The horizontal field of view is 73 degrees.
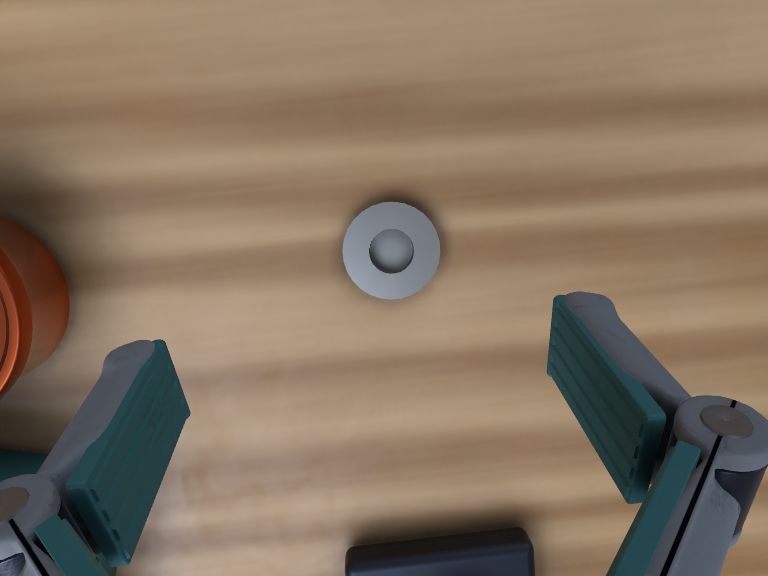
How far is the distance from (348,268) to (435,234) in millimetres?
50

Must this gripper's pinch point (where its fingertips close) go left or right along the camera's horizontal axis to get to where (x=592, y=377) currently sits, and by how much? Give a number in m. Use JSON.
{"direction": "right", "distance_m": 0.050}

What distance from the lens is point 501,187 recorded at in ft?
0.918

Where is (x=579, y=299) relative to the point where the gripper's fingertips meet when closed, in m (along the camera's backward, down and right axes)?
(0.011, -0.014, 0.052)

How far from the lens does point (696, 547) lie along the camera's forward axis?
0.077 metres

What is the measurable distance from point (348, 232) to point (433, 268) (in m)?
0.049

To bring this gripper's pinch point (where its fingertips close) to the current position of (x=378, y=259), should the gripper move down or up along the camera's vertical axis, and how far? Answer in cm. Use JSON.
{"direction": "up", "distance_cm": 3.3}

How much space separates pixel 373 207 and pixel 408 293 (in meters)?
0.049

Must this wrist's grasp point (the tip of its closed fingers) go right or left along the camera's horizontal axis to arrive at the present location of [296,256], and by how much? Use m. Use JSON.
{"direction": "left", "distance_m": 0.043}

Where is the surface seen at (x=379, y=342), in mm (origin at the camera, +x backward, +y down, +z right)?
(-292, 31, -3)

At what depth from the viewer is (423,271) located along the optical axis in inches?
10.93

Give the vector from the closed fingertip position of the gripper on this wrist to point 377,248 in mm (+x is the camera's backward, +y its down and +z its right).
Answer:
(-147, -39, 1)

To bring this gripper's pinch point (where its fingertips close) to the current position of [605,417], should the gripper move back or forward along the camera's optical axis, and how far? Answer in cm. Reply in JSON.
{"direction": "back", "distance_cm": 2.6}

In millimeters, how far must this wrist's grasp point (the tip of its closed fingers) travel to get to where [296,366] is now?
165

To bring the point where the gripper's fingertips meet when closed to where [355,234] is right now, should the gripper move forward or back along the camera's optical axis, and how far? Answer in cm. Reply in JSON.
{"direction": "forward", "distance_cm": 13.7}

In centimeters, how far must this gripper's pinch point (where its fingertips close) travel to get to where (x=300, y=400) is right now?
17.2

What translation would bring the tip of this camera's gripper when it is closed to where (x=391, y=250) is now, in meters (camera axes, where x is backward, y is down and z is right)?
(-0.148, -0.038, 0.009)

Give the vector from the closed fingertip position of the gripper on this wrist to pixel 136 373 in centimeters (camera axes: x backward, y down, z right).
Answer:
(2.0, 0.2, -5.0)

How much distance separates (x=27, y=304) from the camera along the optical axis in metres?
0.234

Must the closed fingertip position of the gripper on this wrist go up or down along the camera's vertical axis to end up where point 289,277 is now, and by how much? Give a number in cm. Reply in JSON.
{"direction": "up", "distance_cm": 2.3}
